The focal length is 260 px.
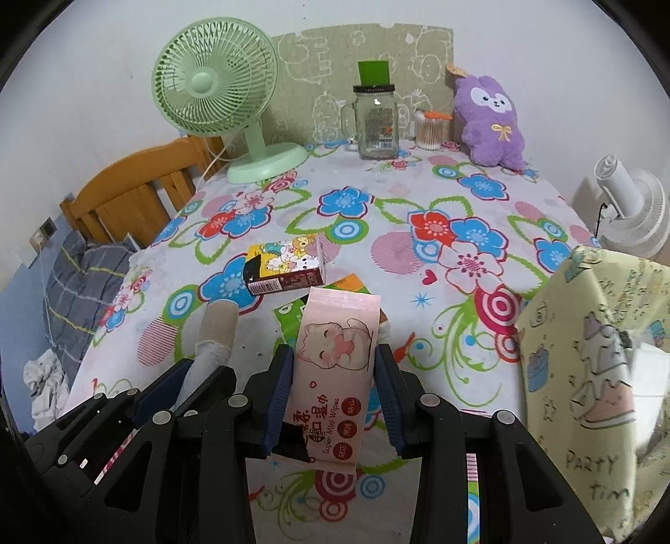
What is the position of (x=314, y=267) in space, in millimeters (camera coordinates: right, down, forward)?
(-16, -17, 221)

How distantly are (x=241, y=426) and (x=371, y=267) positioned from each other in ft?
0.65

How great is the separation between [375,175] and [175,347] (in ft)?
1.19

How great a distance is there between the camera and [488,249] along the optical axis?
0.24m

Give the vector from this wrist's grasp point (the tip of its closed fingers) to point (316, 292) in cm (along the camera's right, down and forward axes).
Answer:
(-1.0, -3.4, 1.1)

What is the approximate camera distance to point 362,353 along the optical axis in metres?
0.12

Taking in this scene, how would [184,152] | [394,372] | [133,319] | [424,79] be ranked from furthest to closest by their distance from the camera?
[184,152] > [424,79] > [133,319] > [394,372]

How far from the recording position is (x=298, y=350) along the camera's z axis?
122 millimetres

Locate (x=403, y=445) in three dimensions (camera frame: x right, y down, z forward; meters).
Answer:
(0.021, 0.046, 0.064)

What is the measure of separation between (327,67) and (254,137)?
22.3cm

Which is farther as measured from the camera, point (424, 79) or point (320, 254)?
point (424, 79)

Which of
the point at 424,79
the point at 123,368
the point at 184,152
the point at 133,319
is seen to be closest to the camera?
the point at 123,368

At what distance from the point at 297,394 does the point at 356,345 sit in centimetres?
3.7

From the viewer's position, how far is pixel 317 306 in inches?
5.28

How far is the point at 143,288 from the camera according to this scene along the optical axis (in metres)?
0.28

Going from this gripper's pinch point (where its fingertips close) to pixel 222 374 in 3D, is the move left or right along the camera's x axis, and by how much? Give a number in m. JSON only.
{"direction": "left", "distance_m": 0.062}

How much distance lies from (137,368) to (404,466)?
0.842 feet

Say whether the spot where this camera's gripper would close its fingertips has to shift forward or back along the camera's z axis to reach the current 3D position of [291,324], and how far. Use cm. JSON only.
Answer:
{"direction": "forward", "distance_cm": 5.4}

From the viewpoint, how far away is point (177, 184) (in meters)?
0.60

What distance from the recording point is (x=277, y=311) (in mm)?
194

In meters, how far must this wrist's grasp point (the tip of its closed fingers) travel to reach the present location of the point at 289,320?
0.07

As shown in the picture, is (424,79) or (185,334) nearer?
(185,334)

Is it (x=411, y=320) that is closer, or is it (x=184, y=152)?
(x=411, y=320)

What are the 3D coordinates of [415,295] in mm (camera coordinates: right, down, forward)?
(72, 7, 216)

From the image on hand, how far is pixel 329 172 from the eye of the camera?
408mm

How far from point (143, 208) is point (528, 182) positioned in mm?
1040

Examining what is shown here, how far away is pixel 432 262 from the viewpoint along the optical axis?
23.8 centimetres
